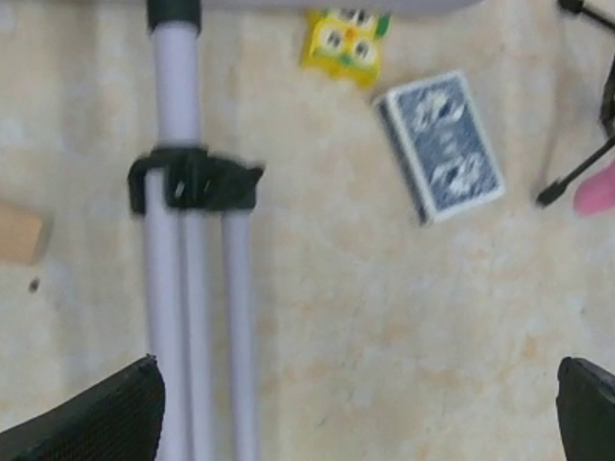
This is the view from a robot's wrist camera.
The yellow owl toy measures 4.8 cm across.
The 3D distance between the yellow owl toy at 343,53 and the blue card deck at 425,108 comes to 6.4 cm.
The yellow owl toy lies at roughly 41.7 cm from the camera.
